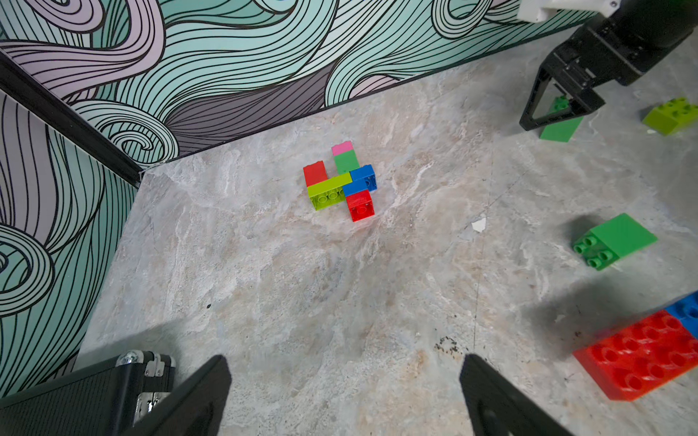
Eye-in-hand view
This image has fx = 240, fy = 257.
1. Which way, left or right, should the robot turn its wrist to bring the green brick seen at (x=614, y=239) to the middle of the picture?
Right.
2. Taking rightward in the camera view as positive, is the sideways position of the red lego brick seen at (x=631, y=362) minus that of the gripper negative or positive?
Positive.
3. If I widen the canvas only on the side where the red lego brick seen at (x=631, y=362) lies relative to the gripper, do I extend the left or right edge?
Right.
